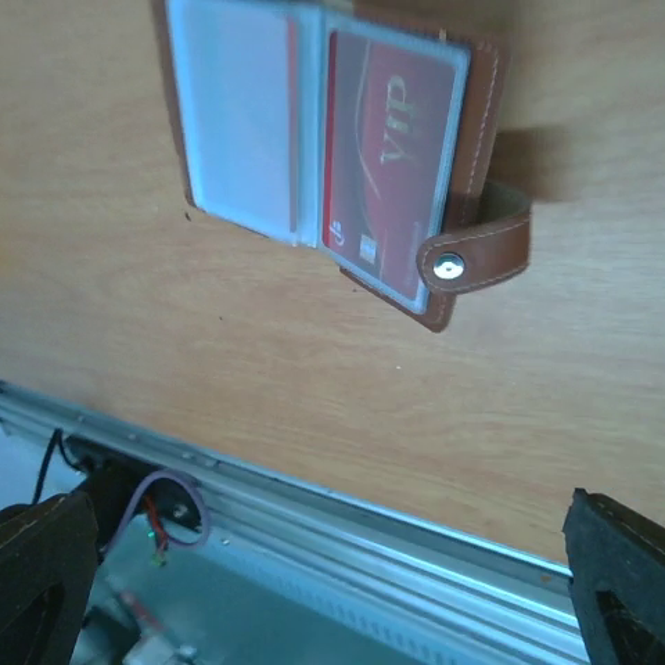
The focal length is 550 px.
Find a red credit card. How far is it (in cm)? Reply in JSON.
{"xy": [389, 93], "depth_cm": 17.3}
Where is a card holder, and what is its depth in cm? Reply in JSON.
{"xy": [340, 130], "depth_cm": 19.7}
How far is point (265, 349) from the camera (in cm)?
31.9
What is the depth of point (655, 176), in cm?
16.2
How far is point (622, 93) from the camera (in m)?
0.15
